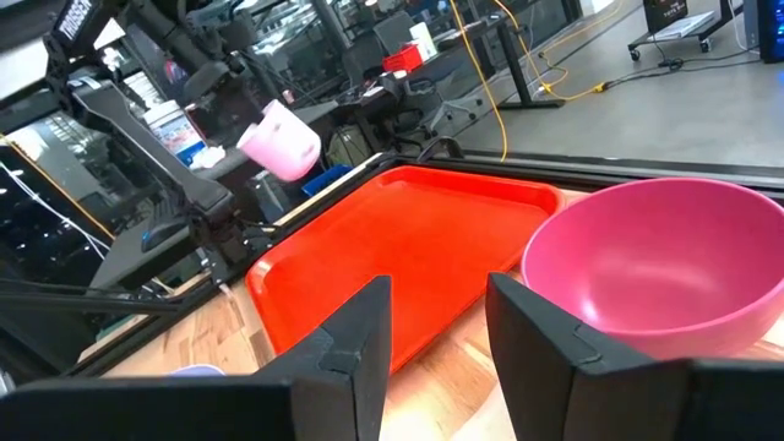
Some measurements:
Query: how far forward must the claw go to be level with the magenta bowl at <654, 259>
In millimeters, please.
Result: 181 mm
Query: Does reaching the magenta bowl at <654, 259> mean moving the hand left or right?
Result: right
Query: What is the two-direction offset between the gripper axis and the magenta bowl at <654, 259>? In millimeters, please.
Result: right by 187 mm and down by 80 mm
